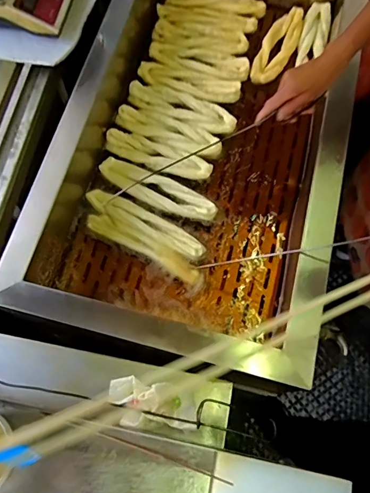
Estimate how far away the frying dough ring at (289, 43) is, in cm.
98.2
